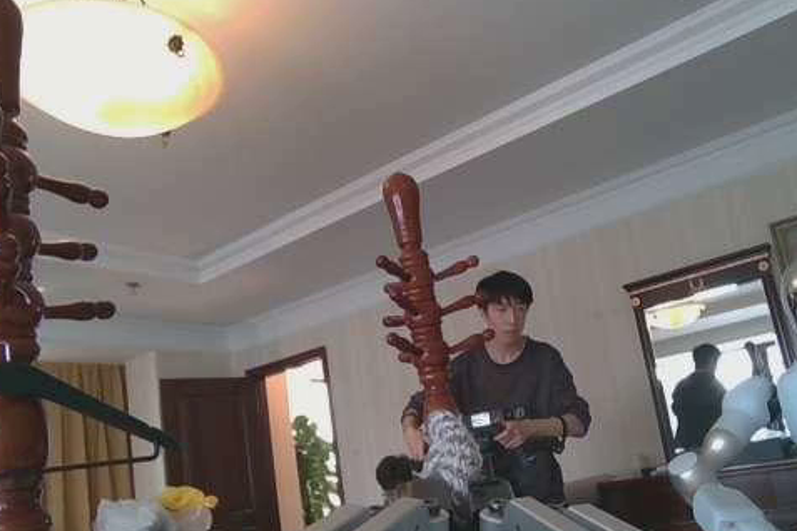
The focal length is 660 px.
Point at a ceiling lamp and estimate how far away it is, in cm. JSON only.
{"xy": [112, 67], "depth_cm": 171.6}
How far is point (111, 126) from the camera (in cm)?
188.4
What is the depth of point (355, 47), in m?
2.438
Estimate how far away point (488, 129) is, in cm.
309.5
